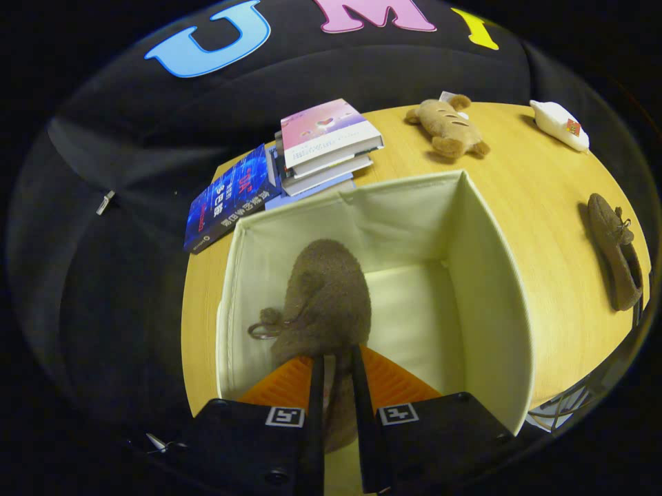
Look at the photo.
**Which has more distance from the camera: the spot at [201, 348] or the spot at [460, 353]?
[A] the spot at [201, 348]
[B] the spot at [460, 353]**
A

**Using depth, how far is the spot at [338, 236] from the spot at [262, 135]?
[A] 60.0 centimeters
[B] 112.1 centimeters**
A

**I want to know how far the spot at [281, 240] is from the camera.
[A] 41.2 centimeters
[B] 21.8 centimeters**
B

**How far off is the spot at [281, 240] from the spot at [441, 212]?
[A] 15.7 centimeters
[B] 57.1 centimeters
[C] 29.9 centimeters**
A

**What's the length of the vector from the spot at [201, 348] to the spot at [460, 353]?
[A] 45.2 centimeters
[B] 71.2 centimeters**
A

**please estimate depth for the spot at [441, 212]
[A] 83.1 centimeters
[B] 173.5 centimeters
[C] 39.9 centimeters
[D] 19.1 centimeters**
D

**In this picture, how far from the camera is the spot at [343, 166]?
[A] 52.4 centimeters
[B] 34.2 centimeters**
B

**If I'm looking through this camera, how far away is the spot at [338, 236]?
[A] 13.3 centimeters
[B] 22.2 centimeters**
B

